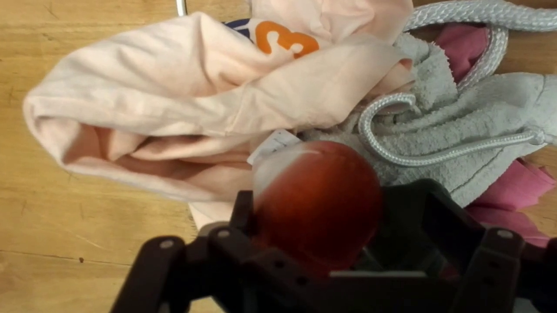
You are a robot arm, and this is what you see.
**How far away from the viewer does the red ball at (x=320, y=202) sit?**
about 0.141 metres

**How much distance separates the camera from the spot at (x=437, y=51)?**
about 0.203 metres

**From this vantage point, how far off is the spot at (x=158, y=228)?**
about 0.309 metres

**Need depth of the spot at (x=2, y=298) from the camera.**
about 0.356 metres

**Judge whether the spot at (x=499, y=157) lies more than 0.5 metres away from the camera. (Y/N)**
N

